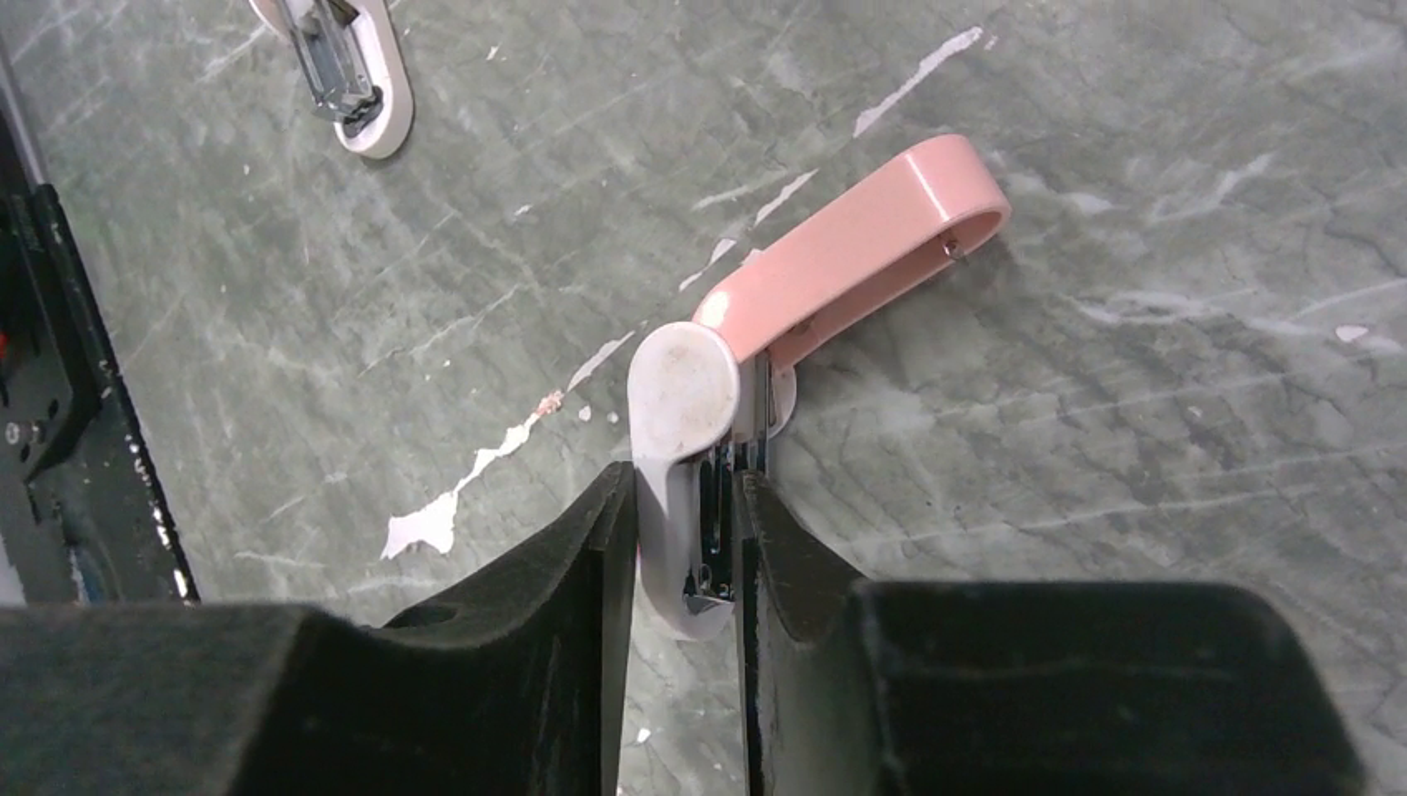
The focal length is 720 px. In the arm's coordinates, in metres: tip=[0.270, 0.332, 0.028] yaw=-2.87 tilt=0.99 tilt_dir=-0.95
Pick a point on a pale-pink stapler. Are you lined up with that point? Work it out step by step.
Pale-pink stapler: pixel (710, 385)
Going straight down, the gripper lands at: (688, 484)
Gap right in the picture ~ 0.010 m
Gap up in the picture ~ 0.020 m
Picture right, in the arm's axes = (cos(yaw), sin(yaw)) = (cos(-2.87), sin(-2.87)) = (-0.963, -0.268)
Picture up, in the arm's axes = (-sin(yaw), cos(yaw)) = (0.268, -0.963)
Move = gap right * picture right + gap up * picture up = 0.010 * (-0.963, -0.268) + 0.020 * (0.268, -0.963) = (-0.004, -0.022) m
New position = tip + move = (0.270, 0.332) + (-0.004, -0.022) = (0.266, 0.310) m
Distance to move = sqrt((-0.004)**2 + (-0.022)**2) = 0.022 m
Lined up (within 0.02 m)? 0.022 >= 0.02, so no
